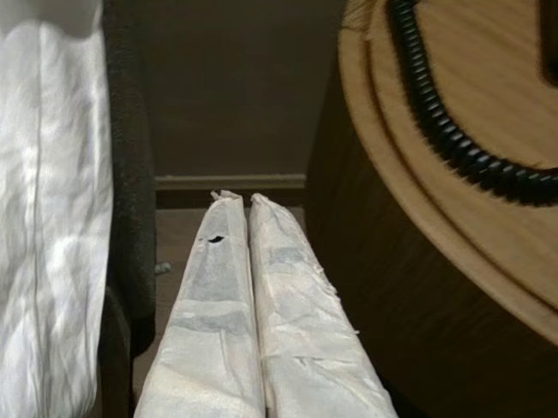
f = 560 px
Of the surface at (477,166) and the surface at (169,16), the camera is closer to the surface at (477,166).
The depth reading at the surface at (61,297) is 25.3 cm.
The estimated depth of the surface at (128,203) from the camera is 48.3 cm.
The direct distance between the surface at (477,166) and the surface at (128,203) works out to 30.0 cm.
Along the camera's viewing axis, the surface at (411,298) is 30.6 cm out.
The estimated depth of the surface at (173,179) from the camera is 84.5 cm.
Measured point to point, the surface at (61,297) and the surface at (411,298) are 18.0 cm apart.
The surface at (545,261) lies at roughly 27.2 cm from the camera.
